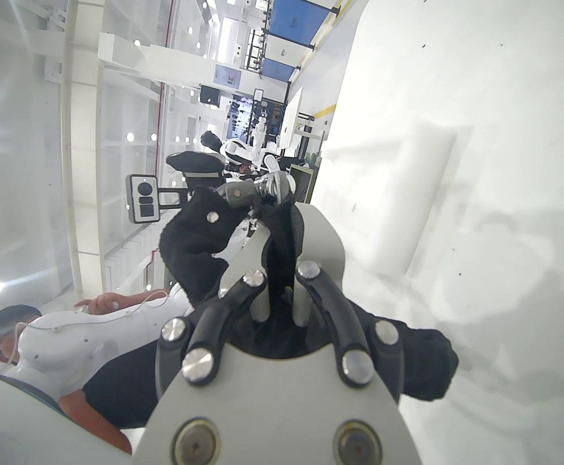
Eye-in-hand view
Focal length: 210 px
Comparing point <295, 339> and point <268, 367>, the more distant object is point <295, 339>.
Point <161, 108> lies at roughly 18 feet from the camera.
The distance between the lens and point <93, 176> is 12 feet.
The camera is separated from point <133, 22> by 13 feet.
A string stretched from point <165, 10> to point <133, 22> would measure 4 feet.
